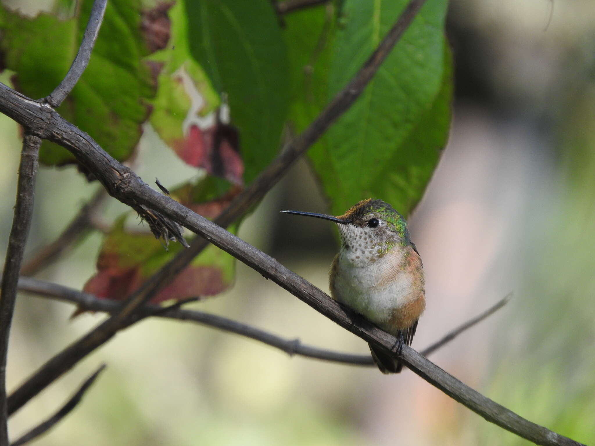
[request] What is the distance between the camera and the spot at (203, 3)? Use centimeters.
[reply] 27.8
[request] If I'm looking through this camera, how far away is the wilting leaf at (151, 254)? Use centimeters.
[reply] 29.0
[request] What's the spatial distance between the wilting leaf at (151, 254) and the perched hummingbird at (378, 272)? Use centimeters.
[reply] 8.5
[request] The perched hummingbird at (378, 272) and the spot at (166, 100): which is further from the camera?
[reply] perched hummingbird at (378, 272)
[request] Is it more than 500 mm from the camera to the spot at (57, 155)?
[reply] no
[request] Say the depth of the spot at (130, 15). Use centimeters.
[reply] 25.0
